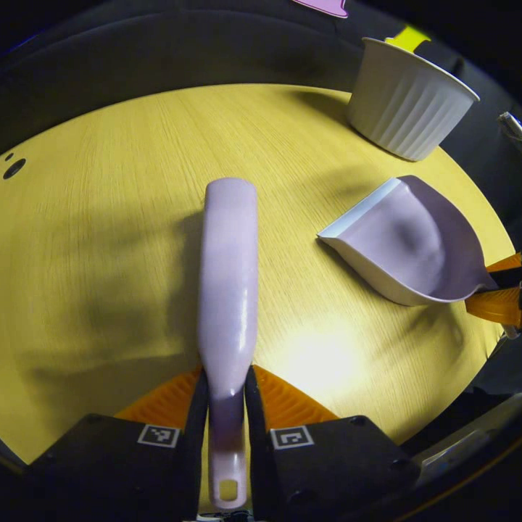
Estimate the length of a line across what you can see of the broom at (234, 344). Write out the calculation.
Real size: about 3.2 cm
Endpoints: (198, 343), (255, 345)
Apparent size = sqrt((255 - 198)^2 + (345 - 343)^2) = 57 px
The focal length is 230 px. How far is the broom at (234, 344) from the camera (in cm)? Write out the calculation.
Depth = focal length * real size / apparent size = 230 * 3.2 / 57 = 12.9 cm
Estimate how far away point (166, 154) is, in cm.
25.3
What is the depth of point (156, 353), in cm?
17.9
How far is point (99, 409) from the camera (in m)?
0.152
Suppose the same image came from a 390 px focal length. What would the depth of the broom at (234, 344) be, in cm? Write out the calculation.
Depth = focal length * real size / apparent size = 390 * 3.2 / 57 = 21.9 cm
